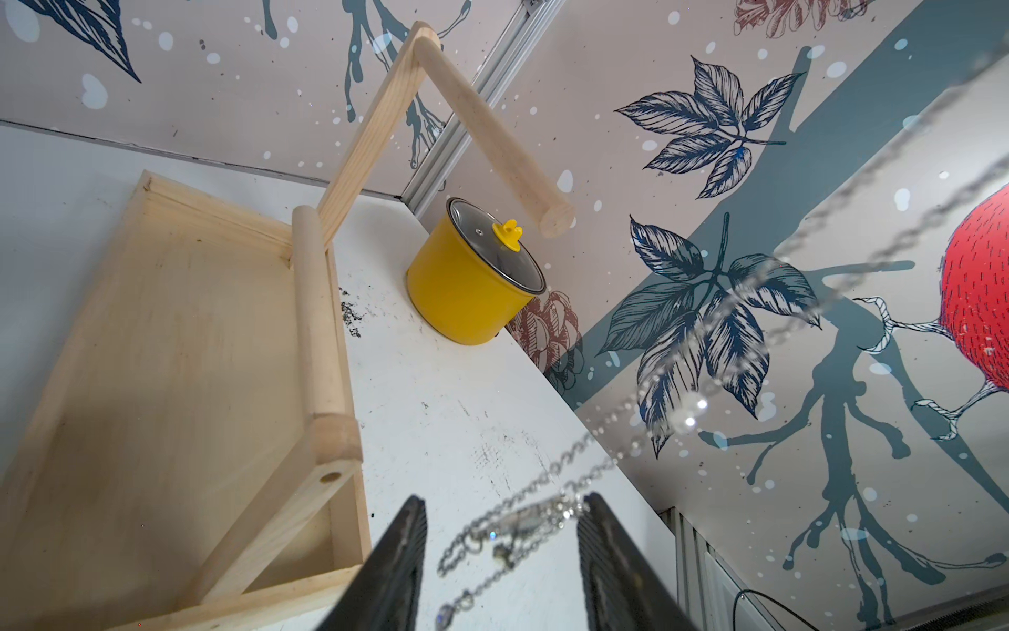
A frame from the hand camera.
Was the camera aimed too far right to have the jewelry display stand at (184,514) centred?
Yes
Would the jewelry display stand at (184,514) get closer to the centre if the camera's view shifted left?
Yes
